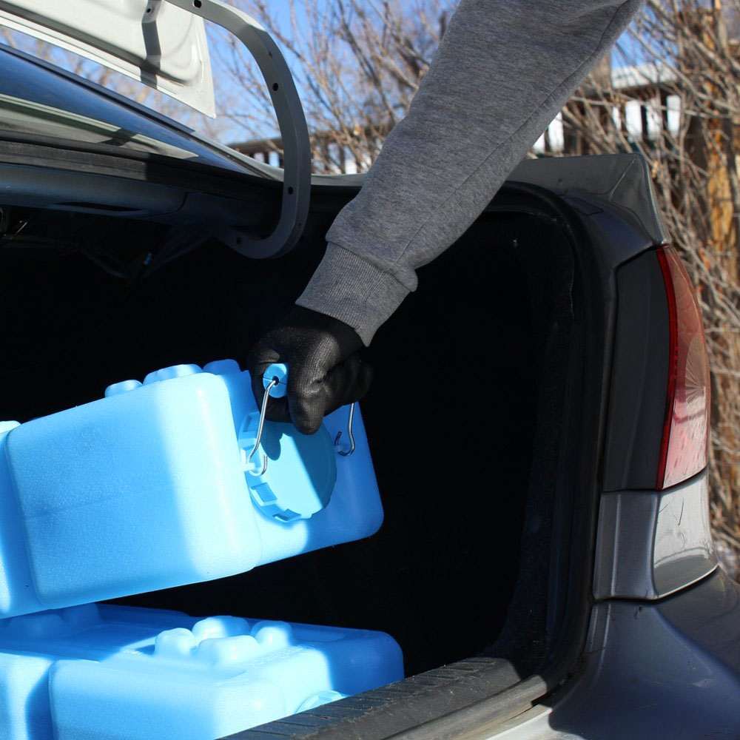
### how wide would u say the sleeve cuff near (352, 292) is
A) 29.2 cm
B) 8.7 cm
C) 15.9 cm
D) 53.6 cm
B

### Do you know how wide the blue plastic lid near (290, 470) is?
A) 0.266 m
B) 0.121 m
B

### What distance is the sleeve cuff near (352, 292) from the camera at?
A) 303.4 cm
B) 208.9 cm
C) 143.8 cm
C

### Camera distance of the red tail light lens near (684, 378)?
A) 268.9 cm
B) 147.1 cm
B

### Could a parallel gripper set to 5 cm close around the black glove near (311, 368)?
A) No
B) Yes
A

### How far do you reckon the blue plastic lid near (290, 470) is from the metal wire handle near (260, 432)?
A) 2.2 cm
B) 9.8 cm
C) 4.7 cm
B

